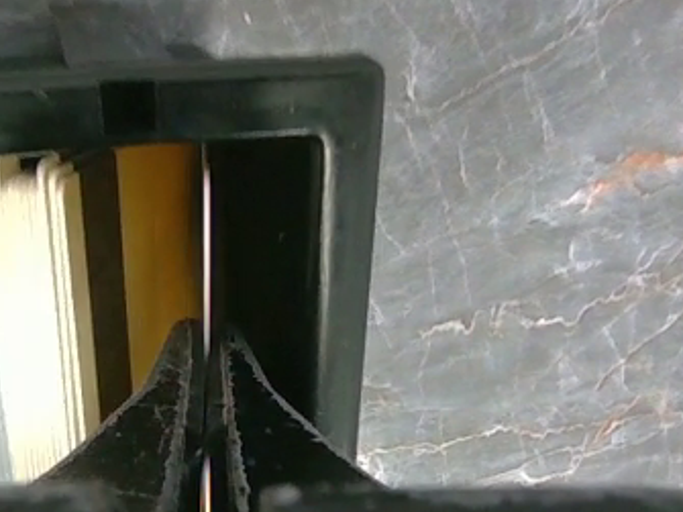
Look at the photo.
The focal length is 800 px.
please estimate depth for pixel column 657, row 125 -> 231 mm.
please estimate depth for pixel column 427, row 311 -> 228 mm.
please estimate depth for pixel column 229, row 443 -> 90 mm.
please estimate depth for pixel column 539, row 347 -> 249 mm.
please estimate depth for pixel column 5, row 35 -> 159 mm.
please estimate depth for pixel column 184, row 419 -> 97 mm.
